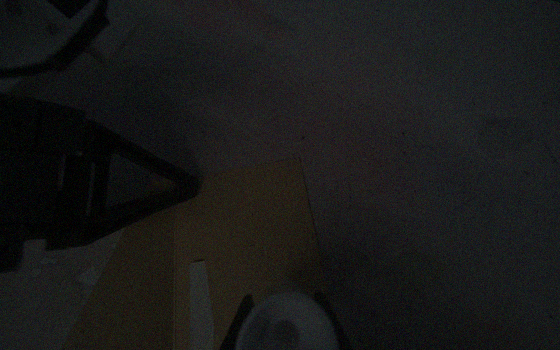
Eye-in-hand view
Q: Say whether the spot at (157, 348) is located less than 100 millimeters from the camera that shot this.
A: no
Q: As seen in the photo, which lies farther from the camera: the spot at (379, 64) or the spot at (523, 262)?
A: Farther: the spot at (379, 64)
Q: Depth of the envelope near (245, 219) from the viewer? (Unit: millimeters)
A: 177 millimeters, roughly.
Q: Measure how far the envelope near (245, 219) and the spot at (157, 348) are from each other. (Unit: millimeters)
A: Close to 99 millimeters.
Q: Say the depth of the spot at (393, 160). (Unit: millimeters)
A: The depth is 197 millimeters.
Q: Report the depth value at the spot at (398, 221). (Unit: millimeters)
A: 177 millimeters from the camera.
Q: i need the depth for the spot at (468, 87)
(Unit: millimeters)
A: Estimated at 228 millimeters.
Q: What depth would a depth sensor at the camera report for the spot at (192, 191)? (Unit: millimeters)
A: Its depth is about 178 millimeters.
